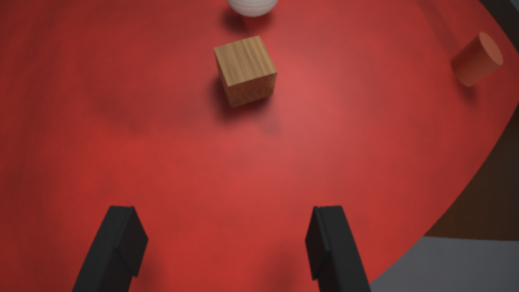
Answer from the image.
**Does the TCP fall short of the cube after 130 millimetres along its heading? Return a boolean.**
False

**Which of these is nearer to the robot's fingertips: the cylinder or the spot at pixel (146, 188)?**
The spot at pixel (146, 188)

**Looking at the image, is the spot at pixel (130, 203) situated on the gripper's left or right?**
Left

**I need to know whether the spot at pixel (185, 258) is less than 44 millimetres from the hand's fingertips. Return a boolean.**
False

